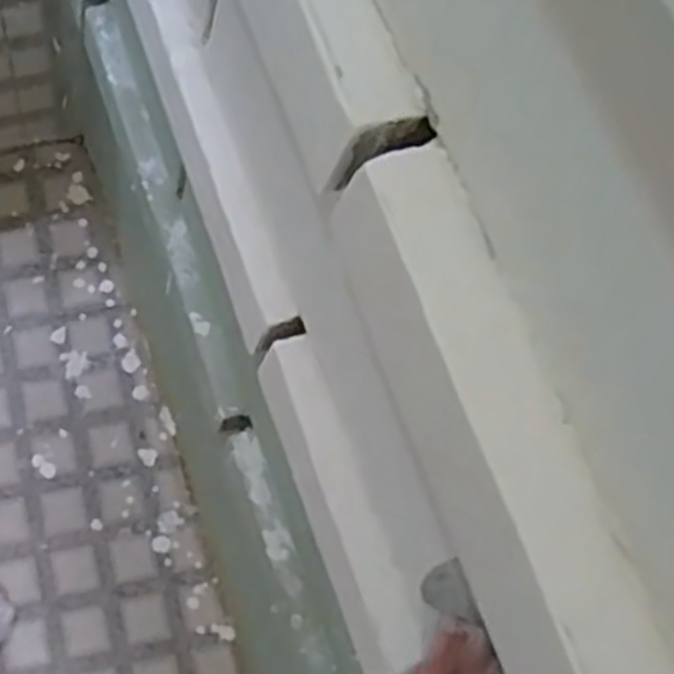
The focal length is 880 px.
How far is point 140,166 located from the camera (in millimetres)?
1090

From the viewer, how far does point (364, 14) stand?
0.532m

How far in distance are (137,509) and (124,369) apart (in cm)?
24.9

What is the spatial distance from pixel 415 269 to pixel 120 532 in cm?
109.1

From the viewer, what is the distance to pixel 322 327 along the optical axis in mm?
749

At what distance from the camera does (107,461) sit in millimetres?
1462

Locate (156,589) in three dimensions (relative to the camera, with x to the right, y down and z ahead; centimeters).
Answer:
(-30.2, 42.1, 142.7)

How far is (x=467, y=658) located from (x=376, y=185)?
0.284 m

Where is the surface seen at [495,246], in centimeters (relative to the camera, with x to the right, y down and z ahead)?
(7.7, -4.6, 48.8)

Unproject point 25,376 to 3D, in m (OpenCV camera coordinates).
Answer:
(-0.549, 0.069, 1.476)

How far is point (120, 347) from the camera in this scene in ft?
5.046

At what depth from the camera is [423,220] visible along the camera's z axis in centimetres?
49.4

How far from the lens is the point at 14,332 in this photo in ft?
4.900

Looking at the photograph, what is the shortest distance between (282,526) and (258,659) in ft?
1.790

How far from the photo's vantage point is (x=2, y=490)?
55.17 inches

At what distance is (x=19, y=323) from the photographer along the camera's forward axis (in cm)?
150.2

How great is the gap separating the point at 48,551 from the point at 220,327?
0.604 meters
